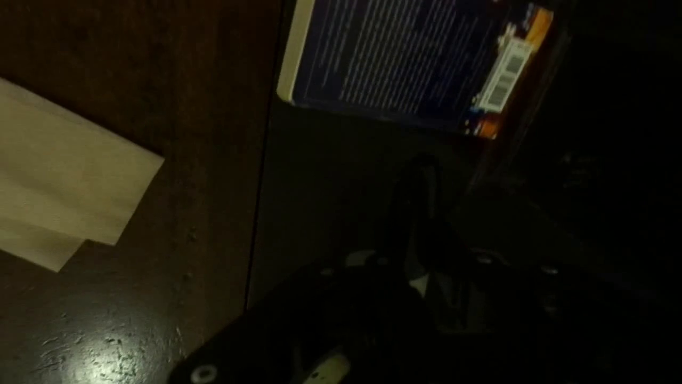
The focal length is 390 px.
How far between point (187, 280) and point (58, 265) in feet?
0.308

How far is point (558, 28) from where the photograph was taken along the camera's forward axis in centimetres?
32.7

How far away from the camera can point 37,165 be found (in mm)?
246

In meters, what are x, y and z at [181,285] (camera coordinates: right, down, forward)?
(-0.142, 0.079, 0.342)

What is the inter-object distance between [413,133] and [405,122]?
0.150ft

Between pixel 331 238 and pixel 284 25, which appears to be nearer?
pixel 284 25

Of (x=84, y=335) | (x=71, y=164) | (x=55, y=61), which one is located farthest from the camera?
(x=84, y=335)

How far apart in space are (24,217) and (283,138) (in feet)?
0.596

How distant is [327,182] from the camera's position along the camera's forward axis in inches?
13.42

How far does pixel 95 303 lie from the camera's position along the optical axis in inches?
12.61

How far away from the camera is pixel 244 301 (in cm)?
38.4

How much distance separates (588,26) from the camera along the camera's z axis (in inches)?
12.09

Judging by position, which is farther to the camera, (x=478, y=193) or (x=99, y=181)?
(x=478, y=193)

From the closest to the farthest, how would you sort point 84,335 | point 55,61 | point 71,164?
point 55,61
point 71,164
point 84,335

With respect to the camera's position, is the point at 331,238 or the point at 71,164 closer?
the point at 71,164

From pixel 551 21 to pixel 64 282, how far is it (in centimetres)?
42.6

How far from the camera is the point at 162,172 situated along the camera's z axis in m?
0.279

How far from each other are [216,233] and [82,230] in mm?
93

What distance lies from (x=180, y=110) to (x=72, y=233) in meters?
0.121

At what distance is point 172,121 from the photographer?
0.263m

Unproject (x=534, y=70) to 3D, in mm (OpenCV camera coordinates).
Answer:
(162, -105, 332)

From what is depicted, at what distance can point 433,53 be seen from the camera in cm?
27.7

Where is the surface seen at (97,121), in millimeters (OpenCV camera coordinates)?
(-155, -46, 246)
